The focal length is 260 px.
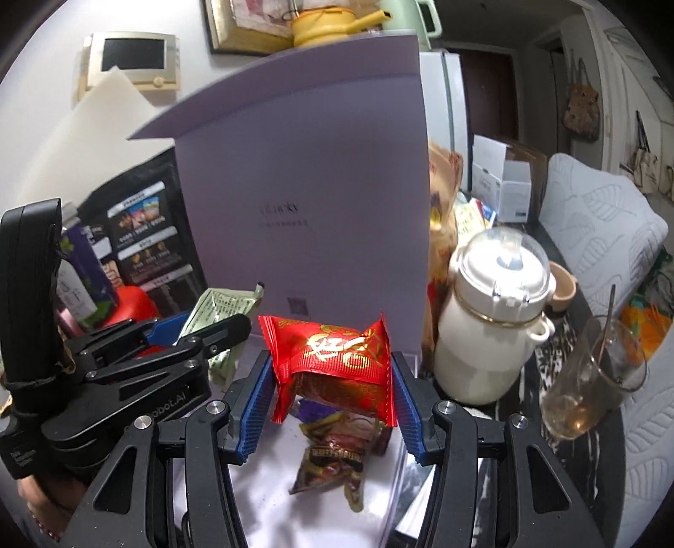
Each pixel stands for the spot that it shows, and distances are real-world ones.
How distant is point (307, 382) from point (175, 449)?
67mm

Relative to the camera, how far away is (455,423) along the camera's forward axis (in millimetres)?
67

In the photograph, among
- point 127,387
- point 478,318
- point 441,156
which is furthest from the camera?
point 478,318

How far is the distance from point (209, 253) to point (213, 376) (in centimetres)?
13.4

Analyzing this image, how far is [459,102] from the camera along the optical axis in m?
0.558

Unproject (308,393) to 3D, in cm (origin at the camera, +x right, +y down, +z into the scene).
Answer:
(-1.1, 5.1, 11.7)

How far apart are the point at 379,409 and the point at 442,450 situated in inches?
1.81

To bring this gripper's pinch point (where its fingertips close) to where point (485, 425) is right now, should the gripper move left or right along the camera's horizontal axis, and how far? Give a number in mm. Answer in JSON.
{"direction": "right", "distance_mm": 51}

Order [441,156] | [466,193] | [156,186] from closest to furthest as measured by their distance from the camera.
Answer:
[441,156] < [156,186] < [466,193]

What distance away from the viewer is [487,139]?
0.489 metres

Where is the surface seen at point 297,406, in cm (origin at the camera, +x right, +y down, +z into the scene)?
(-3.5, 12.0, 24.2)

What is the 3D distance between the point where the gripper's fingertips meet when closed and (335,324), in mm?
103

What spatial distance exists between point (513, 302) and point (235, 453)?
0.171 m

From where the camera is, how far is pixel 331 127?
0.483 feet

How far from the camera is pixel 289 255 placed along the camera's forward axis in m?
0.210

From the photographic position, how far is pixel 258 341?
28.5 centimetres

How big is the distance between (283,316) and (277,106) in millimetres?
185

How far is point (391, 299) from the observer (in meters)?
0.202

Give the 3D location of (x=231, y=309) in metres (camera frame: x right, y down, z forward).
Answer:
(-0.072, 0.016, 0.177)

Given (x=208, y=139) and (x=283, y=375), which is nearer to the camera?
(x=283, y=375)

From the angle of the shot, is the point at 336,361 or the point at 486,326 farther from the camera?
the point at 486,326

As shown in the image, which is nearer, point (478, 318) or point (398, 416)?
point (398, 416)

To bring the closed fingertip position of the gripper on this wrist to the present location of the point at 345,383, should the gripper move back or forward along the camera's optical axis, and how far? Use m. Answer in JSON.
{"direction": "back", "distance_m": 0.021}

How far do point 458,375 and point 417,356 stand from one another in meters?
0.042

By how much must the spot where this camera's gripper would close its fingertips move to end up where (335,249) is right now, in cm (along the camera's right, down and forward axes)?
(0.2, -6.5, 6.5)

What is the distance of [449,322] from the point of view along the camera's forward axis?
0.639 ft

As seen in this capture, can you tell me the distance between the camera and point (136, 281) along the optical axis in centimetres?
24.4
